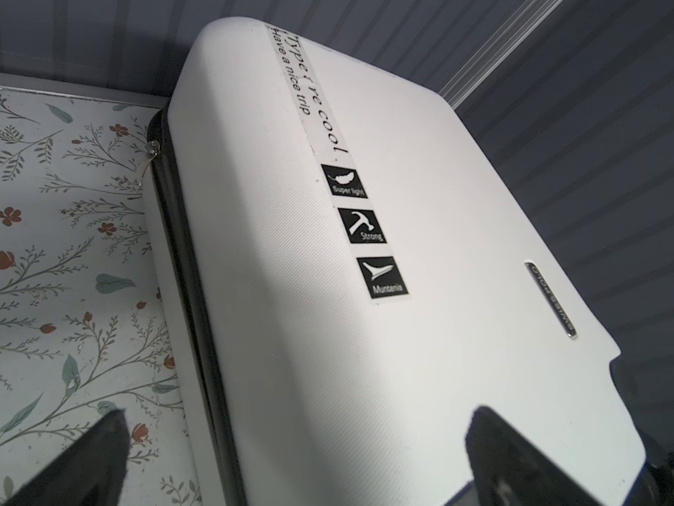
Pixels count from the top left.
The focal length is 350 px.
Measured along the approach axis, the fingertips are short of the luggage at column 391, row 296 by 7.4 cm.
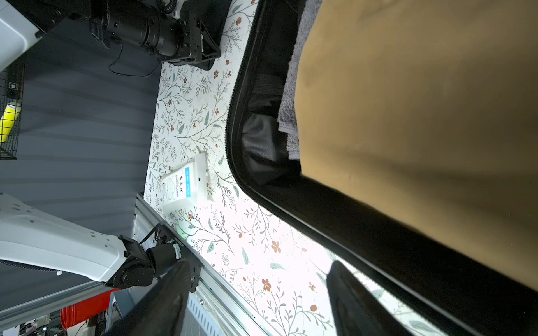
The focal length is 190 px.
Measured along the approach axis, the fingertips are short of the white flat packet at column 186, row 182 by 29.2 cm.
